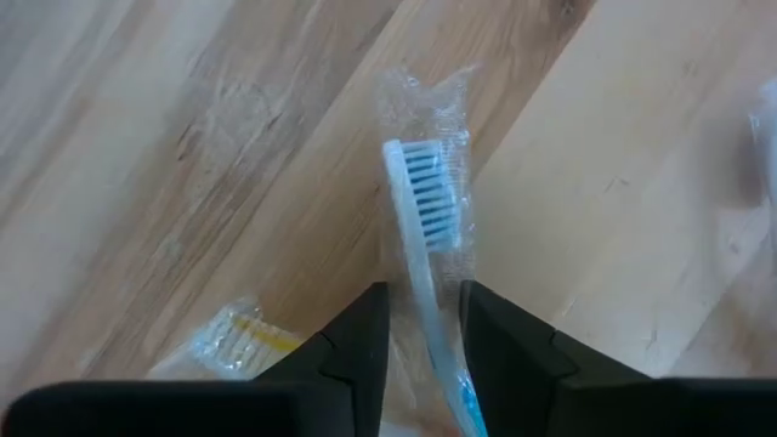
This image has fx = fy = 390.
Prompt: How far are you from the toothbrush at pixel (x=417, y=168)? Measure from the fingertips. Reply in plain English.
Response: The distance from the fingertips to the toothbrush at pixel (x=417, y=168) is 34 mm.

